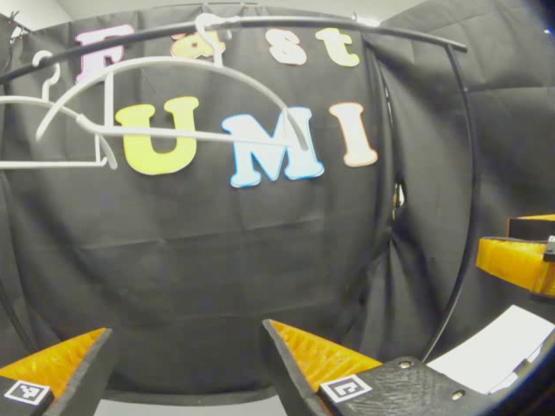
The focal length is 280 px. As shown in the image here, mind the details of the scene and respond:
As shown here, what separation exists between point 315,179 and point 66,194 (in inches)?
36.15

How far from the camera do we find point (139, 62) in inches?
7.69

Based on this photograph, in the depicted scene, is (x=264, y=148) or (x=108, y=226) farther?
(x=264, y=148)

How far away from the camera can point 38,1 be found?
3.588 ft

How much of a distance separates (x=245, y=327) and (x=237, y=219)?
1.531ft

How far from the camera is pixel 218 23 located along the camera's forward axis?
0.876 ft

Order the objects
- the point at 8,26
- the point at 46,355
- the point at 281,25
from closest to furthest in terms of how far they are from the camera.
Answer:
the point at 46,355 < the point at 281,25 < the point at 8,26

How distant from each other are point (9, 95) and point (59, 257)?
0.837m

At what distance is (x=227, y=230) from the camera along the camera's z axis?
0.957 meters

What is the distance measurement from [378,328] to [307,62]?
1277 mm

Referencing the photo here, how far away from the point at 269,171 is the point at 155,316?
2.421 feet

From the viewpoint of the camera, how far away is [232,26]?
0.278m

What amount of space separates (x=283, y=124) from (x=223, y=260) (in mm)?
605

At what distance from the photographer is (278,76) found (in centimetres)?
104.4

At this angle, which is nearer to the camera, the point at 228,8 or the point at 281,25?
the point at 281,25

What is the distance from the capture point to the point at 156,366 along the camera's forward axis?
0.905m

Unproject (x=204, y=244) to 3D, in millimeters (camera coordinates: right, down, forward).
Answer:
(-248, 147, 939)

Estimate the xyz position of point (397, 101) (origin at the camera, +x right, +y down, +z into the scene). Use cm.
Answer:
(55.3, -48.1, 105.0)

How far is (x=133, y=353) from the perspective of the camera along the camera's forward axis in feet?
2.879

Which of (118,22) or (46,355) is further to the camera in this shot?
(118,22)

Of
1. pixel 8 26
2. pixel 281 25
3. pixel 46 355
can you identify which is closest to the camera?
pixel 46 355

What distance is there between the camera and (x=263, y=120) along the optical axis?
40.33 inches

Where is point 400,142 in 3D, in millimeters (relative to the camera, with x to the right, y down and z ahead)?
(523, -277, 1040)
